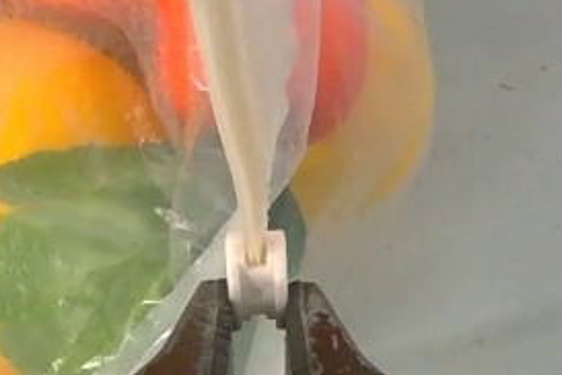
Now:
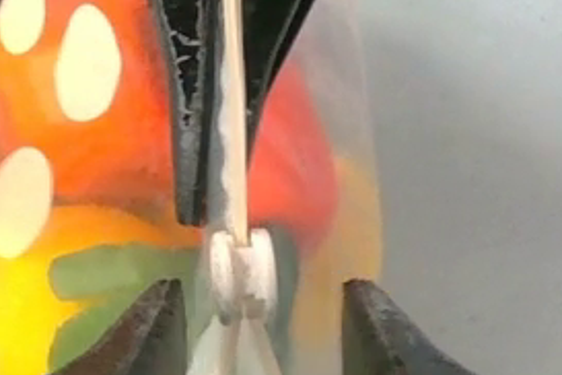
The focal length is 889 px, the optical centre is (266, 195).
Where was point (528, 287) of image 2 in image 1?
out of view
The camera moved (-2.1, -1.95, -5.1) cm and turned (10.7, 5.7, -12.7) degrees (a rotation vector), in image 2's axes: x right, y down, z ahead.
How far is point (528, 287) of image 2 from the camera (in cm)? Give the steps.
Match in image 1: out of view, so can't triangulate
Depth ≈ 43.0 cm
